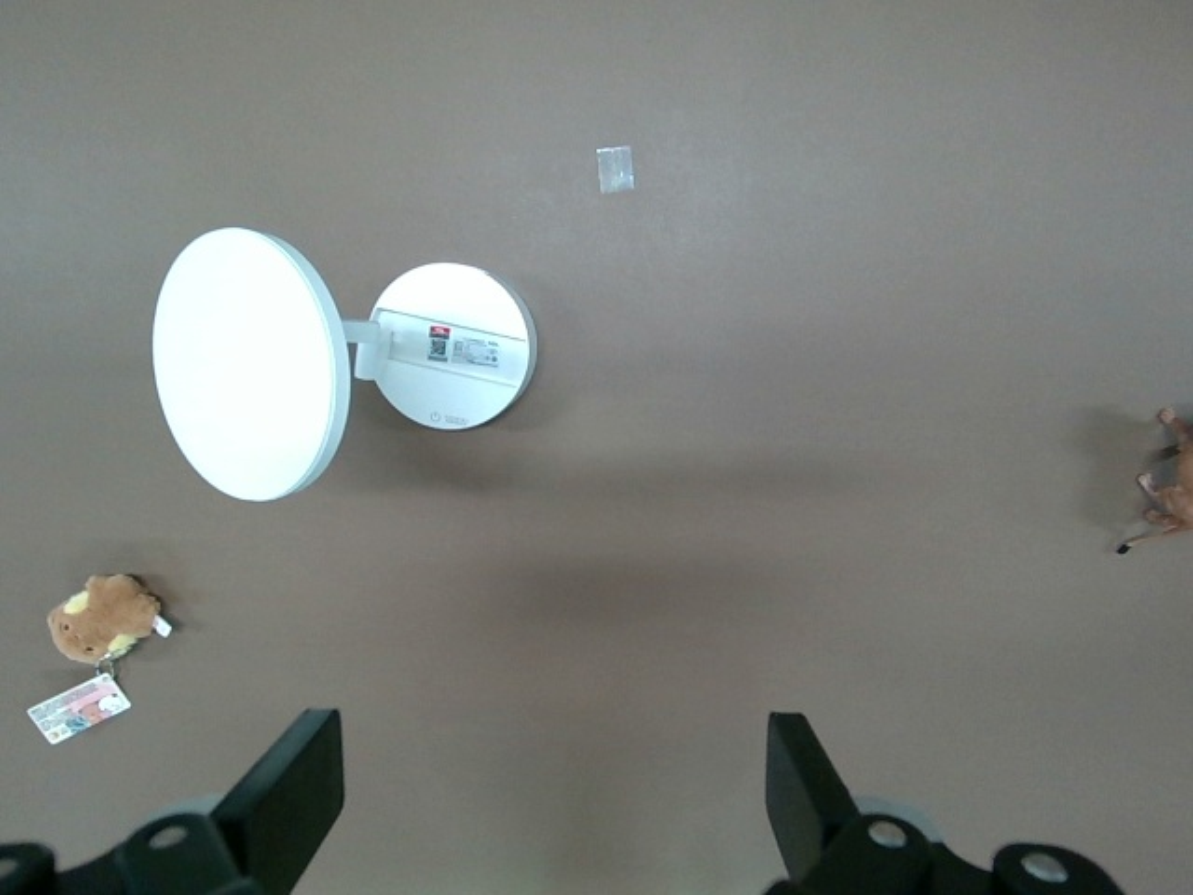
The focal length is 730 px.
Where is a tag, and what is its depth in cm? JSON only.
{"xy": [97, 700], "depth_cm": 61.7}
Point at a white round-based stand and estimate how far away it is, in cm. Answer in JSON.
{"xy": [250, 334], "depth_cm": 30.8}
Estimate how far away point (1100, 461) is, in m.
0.533
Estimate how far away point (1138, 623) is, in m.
0.555
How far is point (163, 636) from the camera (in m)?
0.610
